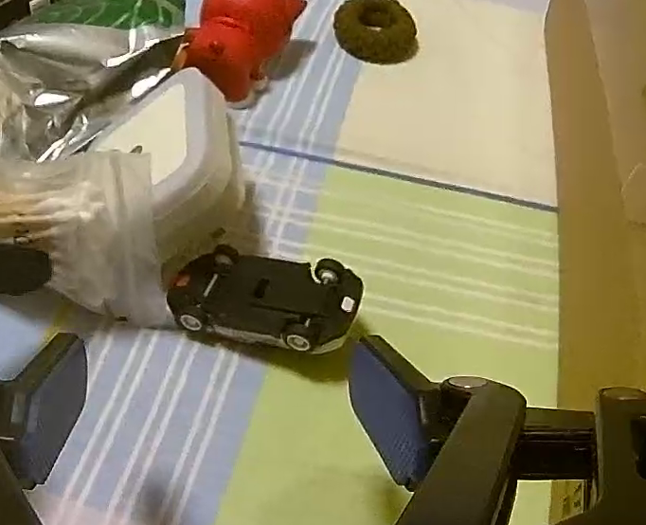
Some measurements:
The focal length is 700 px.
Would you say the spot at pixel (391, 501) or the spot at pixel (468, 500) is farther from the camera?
the spot at pixel (391, 501)
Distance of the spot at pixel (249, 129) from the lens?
31.3 centimeters
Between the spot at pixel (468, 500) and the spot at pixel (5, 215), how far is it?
17.8 centimeters
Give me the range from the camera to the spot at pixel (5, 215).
20.4 centimeters
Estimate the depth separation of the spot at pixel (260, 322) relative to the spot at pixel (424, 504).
15.3 centimeters
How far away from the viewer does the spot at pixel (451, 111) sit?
33.6 centimeters
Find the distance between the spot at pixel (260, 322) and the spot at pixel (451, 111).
16.5 centimeters
